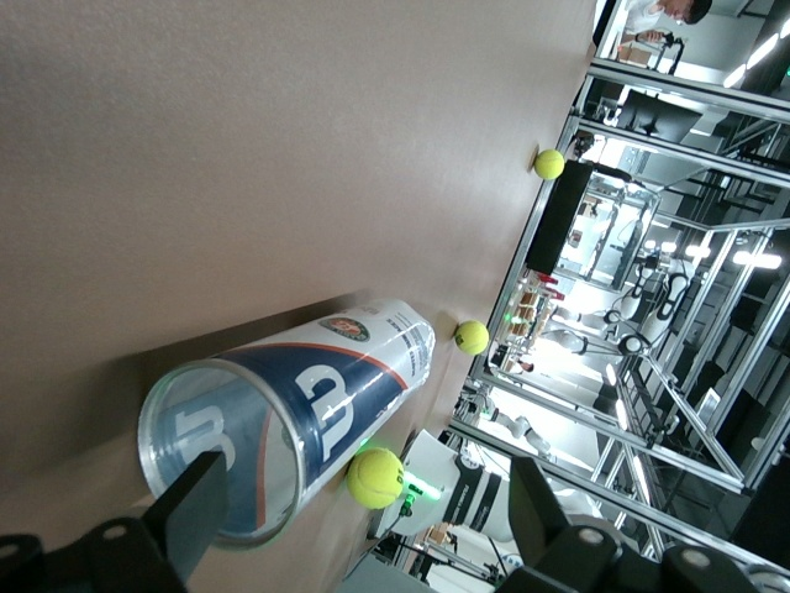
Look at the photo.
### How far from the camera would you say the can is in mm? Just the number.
189

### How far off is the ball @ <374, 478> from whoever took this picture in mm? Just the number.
530

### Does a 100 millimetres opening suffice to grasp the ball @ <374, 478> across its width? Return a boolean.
true

